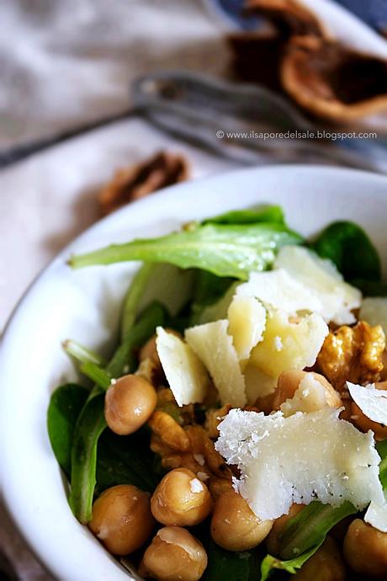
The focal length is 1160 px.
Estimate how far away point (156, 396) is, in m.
0.227
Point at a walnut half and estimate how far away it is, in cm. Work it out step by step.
Pixel: (143, 180)
Edges: (99, 201), (185, 159)
Span in the image = √((185 - 99)² + (201 - 159)²) = 96 px
Real span ≈ 2.7 cm
Depth = focal length · real span / span in the image = 1160 · 2.7 / 96 = 32.6 cm
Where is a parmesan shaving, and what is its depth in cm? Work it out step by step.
Pixel: (299, 460)
Edges: (215, 446), (377, 473)
Span in the image = √((377 - 215)² + (473 - 446)²) = 164 px
Real span ≈ 2.9 cm
Depth = focal length · real span / span in the image = 1160 · 2.9 / 164 = 20.5 cm
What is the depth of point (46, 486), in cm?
21.5
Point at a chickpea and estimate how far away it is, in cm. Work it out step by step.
Pixel: (122, 519)
Edges: (119, 554), (124, 484)
Span in the image = √((124 - 119)² + (554 - 484)²) = 70 px
Real span ≈ 1.3 cm
Depth = focal length · real span / span in the image = 1160 · 1.3 / 70 = 21.5 cm
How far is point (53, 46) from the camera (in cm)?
38.7
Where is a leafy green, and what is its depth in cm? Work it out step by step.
Pixel: (204, 249)
Edges: (71, 258), (301, 241)
Span in the image = √((301 - 71)² + (258 - 241)²) = 231 px
Real span ≈ 4.9 cm
Depth = focal length · real span / span in the image = 1160 · 4.9 / 231 = 24.6 cm
